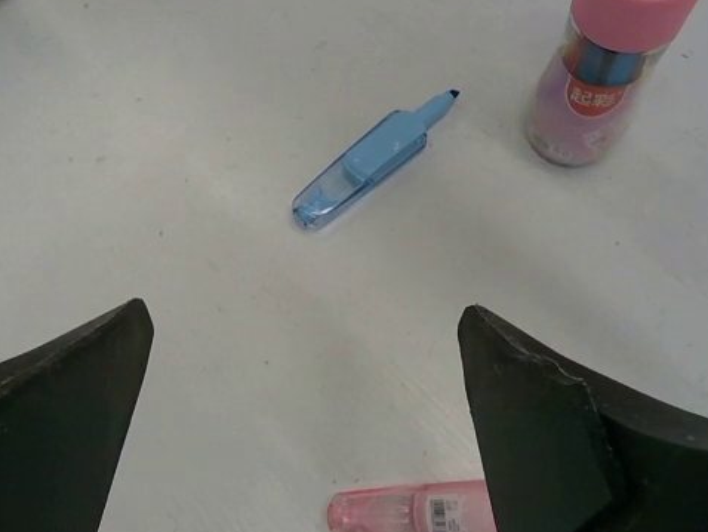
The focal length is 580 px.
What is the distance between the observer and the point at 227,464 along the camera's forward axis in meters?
0.275

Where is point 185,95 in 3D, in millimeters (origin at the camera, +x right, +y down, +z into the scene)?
(-104, -105, 351)

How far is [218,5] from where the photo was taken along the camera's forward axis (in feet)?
1.225

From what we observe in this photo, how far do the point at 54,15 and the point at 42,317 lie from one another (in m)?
0.217

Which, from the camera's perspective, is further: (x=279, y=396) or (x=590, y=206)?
(x=590, y=206)

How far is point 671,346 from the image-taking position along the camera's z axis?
27.8cm

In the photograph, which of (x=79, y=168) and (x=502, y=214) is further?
(x=79, y=168)

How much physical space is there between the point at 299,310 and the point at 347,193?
0.067m

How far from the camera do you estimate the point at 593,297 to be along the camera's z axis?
0.289m

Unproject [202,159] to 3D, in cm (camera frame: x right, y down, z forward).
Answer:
(-8.9, -6.2, 33.4)

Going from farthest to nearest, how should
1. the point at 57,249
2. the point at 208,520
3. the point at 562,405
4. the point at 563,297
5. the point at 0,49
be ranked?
1. the point at 0,49
2. the point at 57,249
3. the point at 563,297
4. the point at 208,520
5. the point at 562,405

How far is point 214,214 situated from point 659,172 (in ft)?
0.787

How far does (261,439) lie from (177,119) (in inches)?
7.69

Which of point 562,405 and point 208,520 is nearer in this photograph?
point 562,405

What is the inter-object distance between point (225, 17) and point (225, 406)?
0.811ft

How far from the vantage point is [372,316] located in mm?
295

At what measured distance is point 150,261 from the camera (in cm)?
31.5

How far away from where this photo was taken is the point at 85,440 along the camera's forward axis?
0.110m

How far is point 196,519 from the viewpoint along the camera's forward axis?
0.878ft

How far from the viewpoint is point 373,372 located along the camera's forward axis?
0.934 feet

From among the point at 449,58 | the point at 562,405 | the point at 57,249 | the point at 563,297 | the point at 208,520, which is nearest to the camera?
the point at 562,405

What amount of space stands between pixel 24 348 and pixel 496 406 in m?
0.276

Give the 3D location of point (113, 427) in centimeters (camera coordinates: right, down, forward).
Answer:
(-5.3, 3.5, 12.5)
